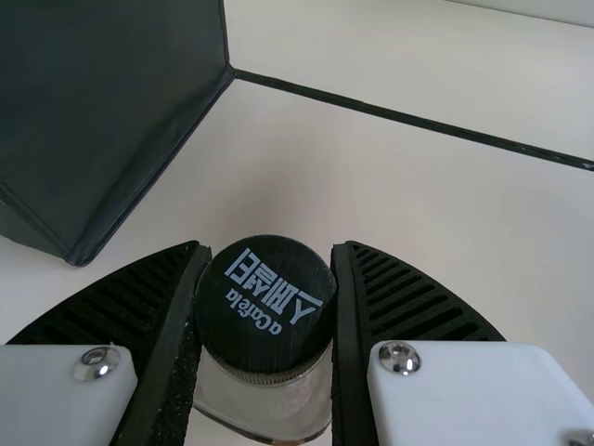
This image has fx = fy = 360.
**Question:** Tell me the distance from the camera to the coffee bottle.
**Answer:** ~9.6 centimeters.

**Question:** Tell me how far into the scene point (246, 259) sits, measured from the camera.
**Answer:** ~10.3 centimeters.

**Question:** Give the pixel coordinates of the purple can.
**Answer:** I can't spot any purple can.

**Question:** I'd like the distance from the camera to point (520, 193).
**Answer:** ~34.8 centimeters.

